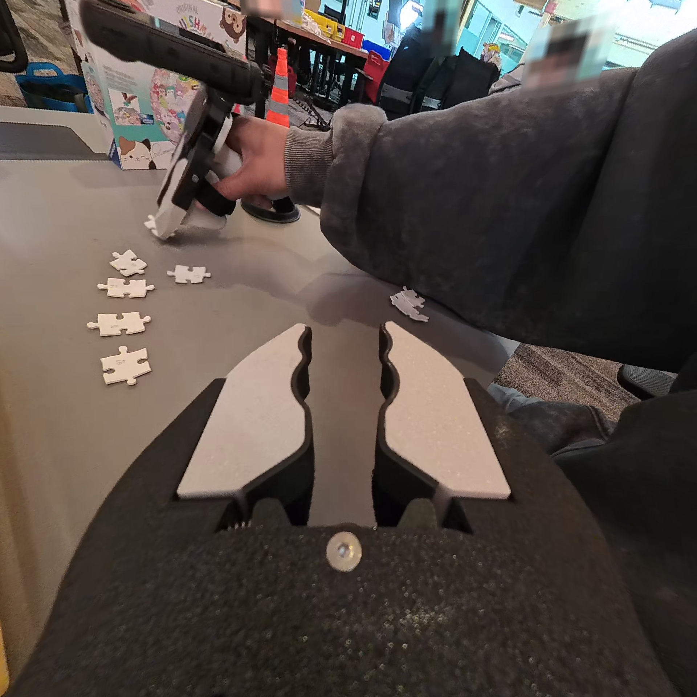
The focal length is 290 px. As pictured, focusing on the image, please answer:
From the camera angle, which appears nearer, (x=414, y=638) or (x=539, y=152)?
(x=414, y=638)

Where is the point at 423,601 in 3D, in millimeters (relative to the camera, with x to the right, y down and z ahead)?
(11, 38, 43)

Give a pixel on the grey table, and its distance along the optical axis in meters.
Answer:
(56, 233), 0.297 meters

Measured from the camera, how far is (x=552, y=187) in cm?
24.7

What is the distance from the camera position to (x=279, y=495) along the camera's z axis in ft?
0.23

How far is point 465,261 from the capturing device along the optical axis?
30.2 cm

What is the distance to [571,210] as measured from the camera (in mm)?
255

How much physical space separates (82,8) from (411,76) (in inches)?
128.55

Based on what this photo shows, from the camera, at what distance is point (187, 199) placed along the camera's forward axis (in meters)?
0.28

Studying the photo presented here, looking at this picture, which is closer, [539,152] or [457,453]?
[457,453]

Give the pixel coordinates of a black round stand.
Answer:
(272, 213)

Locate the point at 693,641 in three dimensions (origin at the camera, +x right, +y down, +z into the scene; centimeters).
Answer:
(15.5, 13.2, 13.2)

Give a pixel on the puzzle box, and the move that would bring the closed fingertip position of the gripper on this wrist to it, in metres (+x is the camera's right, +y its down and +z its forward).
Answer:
(151, 94), offset (-0.255, -0.320, 0.236)

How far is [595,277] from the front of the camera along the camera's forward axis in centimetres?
25.5

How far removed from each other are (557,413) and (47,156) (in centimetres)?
77.1

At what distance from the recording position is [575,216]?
0.26 meters

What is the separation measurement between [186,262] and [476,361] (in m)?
0.35

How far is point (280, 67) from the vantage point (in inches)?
65.03

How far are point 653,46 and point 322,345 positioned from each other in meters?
7.32

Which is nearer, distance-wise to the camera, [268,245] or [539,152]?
[539,152]
